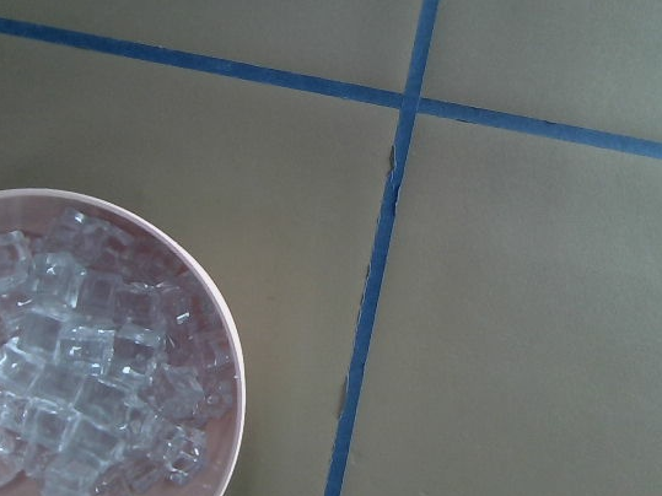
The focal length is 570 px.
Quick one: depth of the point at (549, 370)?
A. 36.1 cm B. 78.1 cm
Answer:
A
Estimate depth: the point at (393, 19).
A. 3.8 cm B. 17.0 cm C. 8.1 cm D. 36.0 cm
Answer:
D
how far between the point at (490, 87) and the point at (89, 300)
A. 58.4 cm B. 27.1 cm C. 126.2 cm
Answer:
B
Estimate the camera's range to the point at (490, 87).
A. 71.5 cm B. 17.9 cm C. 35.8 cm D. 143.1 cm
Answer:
C
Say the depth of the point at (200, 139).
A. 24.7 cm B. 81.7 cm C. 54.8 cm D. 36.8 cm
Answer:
D
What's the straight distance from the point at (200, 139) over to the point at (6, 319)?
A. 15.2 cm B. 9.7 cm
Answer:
A
